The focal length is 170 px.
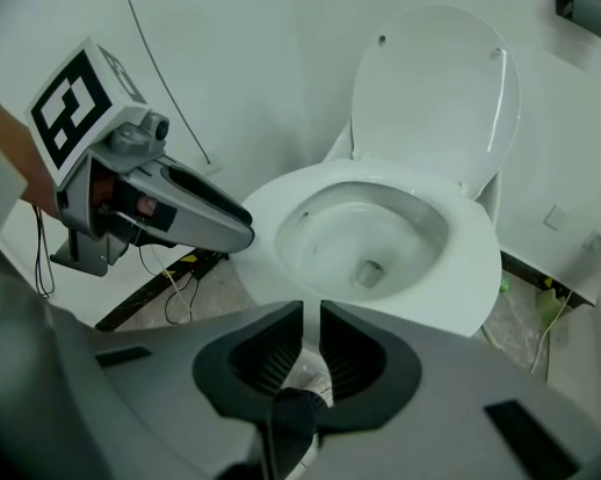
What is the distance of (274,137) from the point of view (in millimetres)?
781

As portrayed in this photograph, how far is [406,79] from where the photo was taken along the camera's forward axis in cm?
25.0

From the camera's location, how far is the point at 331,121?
0.728m

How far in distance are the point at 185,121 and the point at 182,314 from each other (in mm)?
716

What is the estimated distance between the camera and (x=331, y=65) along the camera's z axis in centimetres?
54.4

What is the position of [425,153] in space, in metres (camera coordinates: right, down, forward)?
(0.284, -0.193, 0.312)

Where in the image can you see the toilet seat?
(482, 273)

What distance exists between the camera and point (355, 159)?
0.422 meters

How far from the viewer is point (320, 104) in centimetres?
70.6

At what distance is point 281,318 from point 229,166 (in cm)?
77.9

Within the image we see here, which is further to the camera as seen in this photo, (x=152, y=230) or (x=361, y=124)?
(x=361, y=124)

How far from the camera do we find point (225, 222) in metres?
0.131

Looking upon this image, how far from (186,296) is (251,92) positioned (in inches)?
34.76

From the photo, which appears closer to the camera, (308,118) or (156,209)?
(156,209)

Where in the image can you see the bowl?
[369, 238]

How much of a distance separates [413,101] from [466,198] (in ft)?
0.807

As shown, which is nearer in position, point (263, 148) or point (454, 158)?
point (454, 158)

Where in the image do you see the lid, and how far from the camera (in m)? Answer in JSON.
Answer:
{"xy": [433, 99], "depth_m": 0.239}

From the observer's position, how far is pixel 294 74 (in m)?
0.648

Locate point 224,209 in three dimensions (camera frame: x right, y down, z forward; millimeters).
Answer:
(-79, -30, 173)
